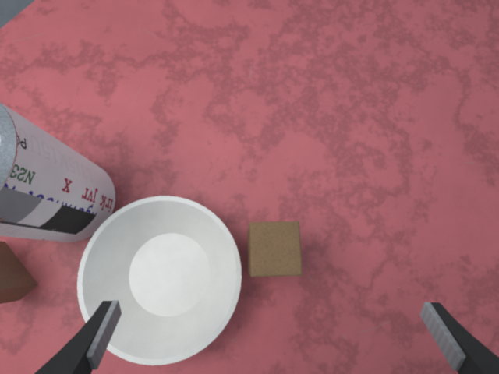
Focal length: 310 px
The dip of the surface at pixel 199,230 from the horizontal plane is 53 deg.
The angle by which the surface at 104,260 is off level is 54 deg.
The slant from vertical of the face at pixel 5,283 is 0 deg.
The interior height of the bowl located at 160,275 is 1.1 in.
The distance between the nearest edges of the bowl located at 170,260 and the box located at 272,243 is 0.2 in.
